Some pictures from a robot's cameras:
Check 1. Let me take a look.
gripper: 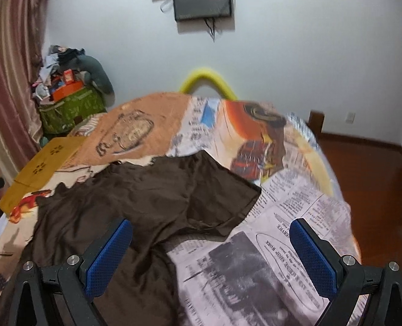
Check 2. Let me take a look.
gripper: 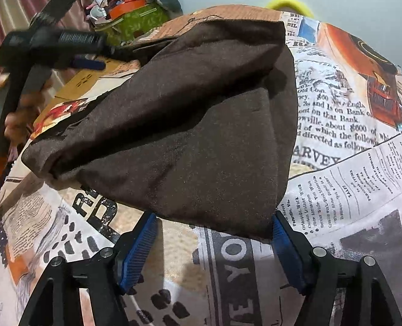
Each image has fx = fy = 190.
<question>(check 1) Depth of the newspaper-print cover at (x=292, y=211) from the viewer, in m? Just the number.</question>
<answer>0.237</answer>
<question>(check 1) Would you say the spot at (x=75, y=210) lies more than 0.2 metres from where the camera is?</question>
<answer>yes</answer>
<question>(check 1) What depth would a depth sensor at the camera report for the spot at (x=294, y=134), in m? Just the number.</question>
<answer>0.524</answer>
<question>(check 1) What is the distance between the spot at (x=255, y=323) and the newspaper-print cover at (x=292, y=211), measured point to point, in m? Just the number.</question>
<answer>0.160</answer>
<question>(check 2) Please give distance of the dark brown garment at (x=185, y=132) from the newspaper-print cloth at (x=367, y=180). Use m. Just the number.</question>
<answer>0.137</answer>
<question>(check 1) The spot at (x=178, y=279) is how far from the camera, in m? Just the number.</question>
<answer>0.194</answer>
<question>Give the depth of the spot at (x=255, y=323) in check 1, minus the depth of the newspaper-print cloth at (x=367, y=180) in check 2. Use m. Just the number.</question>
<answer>0.046</answer>
